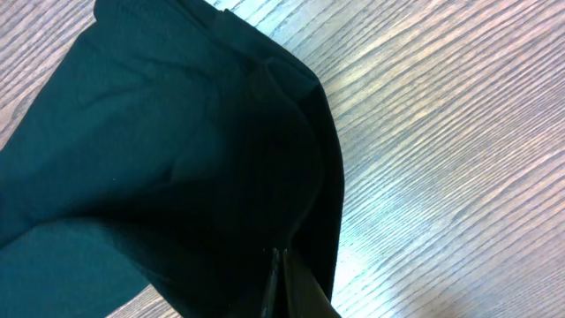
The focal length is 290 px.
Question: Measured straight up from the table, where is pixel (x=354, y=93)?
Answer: 0.0 centimeters.

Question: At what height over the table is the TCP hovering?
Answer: 13.8 centimeters.

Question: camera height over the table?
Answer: 22.0 centimeters.

